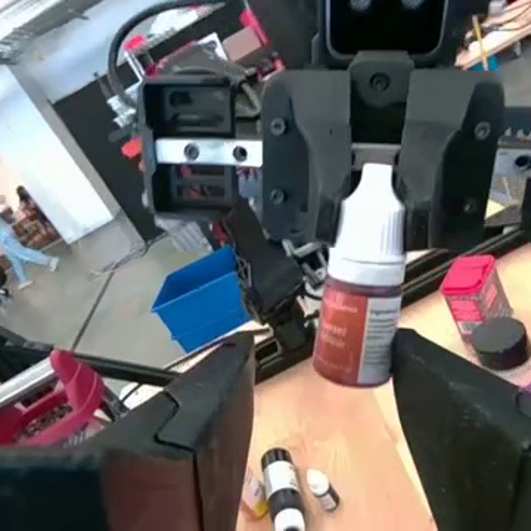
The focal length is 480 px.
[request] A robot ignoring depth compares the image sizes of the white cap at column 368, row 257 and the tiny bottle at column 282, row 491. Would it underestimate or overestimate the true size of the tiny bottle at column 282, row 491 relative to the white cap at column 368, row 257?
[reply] underestimate
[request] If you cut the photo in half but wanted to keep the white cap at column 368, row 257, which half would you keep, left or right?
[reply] right
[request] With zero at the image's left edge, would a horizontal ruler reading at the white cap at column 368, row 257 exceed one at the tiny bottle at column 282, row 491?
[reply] yes
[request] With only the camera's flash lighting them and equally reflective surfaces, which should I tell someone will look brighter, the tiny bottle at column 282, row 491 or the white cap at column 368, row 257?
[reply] the white cap
